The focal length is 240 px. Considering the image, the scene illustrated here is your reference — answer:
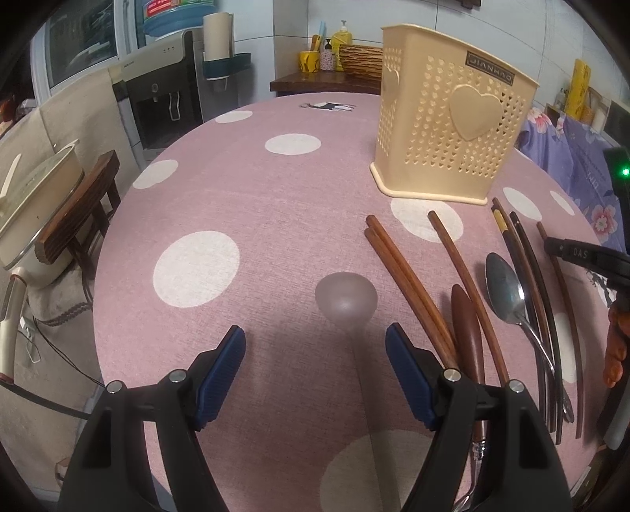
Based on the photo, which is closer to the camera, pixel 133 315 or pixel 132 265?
pixel 133 315

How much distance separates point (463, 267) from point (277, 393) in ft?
0.49

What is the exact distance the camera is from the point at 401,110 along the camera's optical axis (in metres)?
0.15

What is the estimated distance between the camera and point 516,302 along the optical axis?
124 mm

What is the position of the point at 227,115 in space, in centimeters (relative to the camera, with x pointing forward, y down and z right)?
(37.3, -28.1, -16.7)

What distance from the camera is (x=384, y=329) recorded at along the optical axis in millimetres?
132

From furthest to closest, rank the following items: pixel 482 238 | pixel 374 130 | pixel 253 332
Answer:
1. pixel 374 130
2. pixel 482 238
3. pixel 253 332

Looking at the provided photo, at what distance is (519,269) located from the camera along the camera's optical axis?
15.6 centimetres

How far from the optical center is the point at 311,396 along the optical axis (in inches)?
4.30

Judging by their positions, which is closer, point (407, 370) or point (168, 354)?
point (407, 370)

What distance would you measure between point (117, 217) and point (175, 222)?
9.6 centimetres

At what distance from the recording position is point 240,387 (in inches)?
4.34

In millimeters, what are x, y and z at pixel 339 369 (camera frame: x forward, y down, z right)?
(118, 55, 12)

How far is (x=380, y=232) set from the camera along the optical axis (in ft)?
0.56

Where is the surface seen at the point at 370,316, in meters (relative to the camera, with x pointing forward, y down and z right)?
(0.138, 0.030, 0.033)

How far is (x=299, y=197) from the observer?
20.5 cm

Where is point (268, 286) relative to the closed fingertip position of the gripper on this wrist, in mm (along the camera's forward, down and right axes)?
(19, -21, -29)

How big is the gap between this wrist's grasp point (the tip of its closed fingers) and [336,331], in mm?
12

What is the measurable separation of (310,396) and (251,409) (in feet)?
0.10

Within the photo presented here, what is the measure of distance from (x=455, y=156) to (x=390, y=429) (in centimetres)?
21.2

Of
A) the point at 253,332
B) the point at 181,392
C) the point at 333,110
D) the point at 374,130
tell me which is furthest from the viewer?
the point at 333,110

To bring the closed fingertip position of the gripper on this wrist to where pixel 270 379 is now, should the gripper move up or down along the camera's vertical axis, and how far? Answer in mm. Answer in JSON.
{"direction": "down", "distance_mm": 25}

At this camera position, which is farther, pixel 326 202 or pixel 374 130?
pixel 374 130

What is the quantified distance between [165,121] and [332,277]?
0.87 meters

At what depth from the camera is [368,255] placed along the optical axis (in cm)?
16.6

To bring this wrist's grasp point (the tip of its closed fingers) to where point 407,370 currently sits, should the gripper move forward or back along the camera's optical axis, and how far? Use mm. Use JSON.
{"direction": "back", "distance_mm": 49}

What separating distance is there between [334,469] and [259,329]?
0.287ft
